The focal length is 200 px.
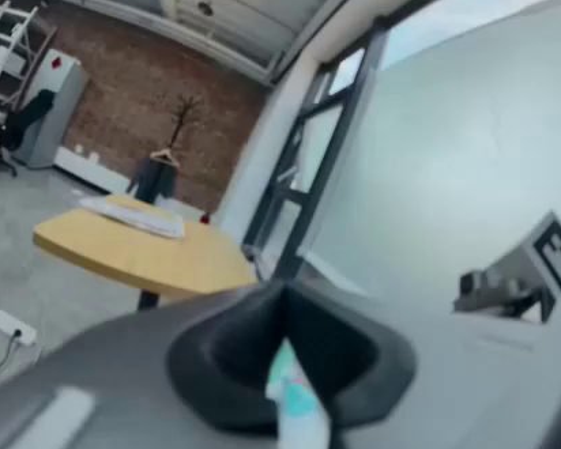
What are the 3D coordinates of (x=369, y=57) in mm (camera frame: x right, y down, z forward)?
(617, -1099, 1021)

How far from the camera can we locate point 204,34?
7.404 feet

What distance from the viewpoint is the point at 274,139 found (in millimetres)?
1927

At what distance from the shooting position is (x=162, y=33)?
1947 millimetres

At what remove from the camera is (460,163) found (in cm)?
55.0

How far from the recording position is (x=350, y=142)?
1.14 meters

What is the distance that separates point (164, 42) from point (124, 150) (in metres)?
1.76

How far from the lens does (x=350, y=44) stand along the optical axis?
1.43 m

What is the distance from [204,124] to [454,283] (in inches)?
123.66

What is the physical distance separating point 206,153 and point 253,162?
1255mm

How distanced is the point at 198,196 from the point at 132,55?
2.44 metres

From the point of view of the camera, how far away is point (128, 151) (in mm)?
2404

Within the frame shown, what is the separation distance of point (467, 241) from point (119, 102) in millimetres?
3775

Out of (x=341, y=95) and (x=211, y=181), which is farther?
(x=211, y=181)

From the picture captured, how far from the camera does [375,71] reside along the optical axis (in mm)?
1048

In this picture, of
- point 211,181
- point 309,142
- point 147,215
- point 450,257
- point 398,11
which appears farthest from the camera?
point 211,181

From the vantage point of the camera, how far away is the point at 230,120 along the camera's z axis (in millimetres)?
2739

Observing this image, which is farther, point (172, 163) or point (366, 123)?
point (172, 163)

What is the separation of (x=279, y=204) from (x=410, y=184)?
56.43 inches

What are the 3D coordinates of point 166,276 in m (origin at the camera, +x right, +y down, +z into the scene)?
(-0.277, 0.137, 0.475)

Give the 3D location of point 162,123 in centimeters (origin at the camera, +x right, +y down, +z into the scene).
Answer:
(-171.3, -138.9, 244.8)

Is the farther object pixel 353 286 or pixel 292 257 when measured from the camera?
pixel 292 257

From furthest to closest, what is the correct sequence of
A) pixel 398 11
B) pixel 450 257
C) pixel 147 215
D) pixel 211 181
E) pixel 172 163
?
pixel 211 181
pixel 172 163
pixel 398 11
pixel 147 215
pixel 450 257
